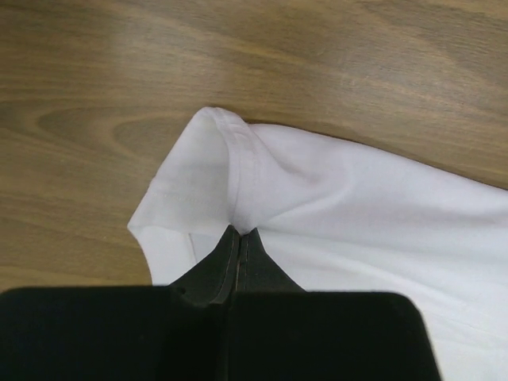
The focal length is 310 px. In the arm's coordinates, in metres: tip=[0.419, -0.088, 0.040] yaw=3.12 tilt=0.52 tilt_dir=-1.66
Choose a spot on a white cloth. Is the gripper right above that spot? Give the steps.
White cloth: at (352, 216)
Going straight down, the gripper lands at: (242, 224)
Gap right in the image ≈ 0.058 m
Gap up in the image ≈ 0.002 m
Image right, in the arm's axes = (cos(yaw), sin(yaw)) = (cos(3.12), sin(3.12)) = (-1.000, 0.022)
Image up, in the arm's axes = (-sin(yaw), cos(yaw)) = (-0.022, -1.000)
Move = gap right × image right + gap up × image up = 0.058 × (-1.000, 0.022) + 0.002 × (-0.022, -1.000) = (-0.058, -0.001) m
Target = tip + move = (0.419, -0.088) + (-0.058, -0.001) = (0.361, -0.089) m
Length of the move = √((-0.058)² + (-0.001)²) = 0.058 m
Lined up (within 0.02 m)? 0.058 ≥ 0.02, so no
